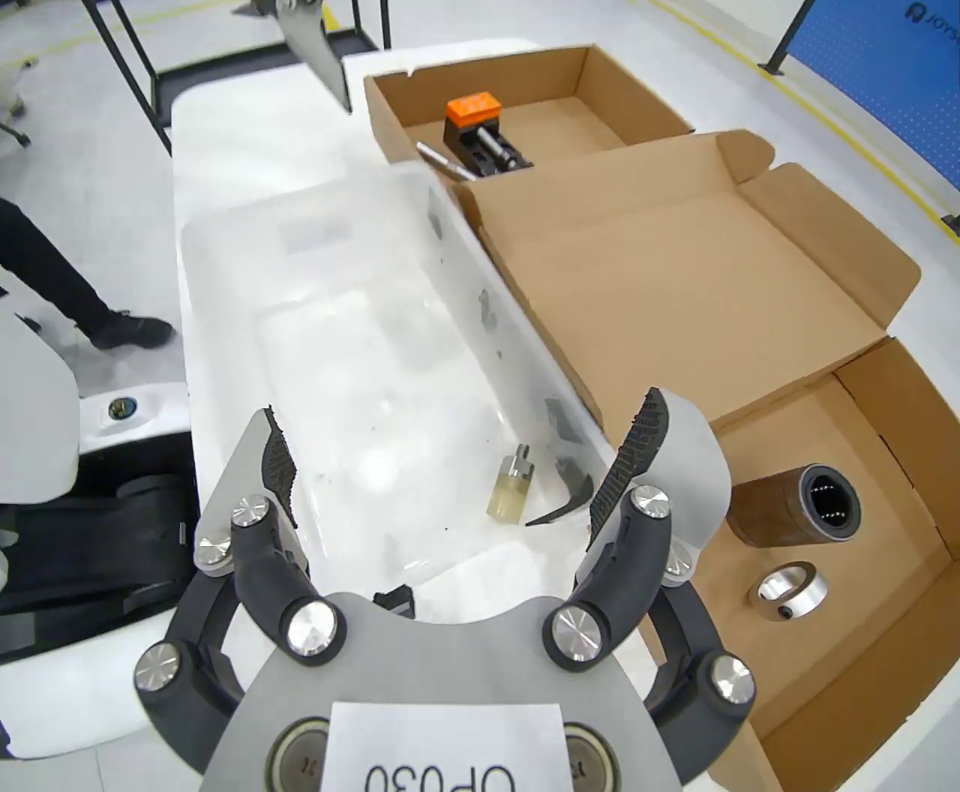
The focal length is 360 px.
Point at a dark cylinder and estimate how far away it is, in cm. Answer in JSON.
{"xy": [803, 501], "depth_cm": 21.5}
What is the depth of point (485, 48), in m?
0.562
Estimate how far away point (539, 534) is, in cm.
26.9
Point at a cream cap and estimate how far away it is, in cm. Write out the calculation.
Pixel: (511, 488)
Endpoints: (501, 522), (525, 445)
Apparent size = √((525 - 501)² + (522 - 445)²) = 81 px
Actual size ≈ 5.9 cm
Distance from the camera = focal length × actual size / apparent size = 360 × 5.9 / 81 = 26.2 cm
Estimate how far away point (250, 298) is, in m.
0.348
